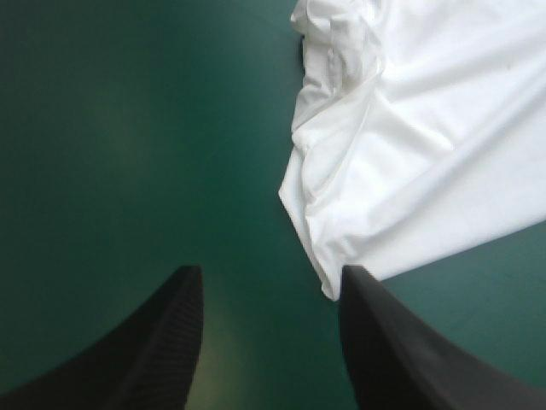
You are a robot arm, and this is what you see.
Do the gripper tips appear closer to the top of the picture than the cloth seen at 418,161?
No.
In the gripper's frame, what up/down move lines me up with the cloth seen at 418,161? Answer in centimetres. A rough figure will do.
Down: 4cm.
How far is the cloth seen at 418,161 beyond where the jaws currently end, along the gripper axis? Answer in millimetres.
About 241mm.
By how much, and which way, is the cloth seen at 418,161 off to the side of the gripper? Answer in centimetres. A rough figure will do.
Right: 13cm.
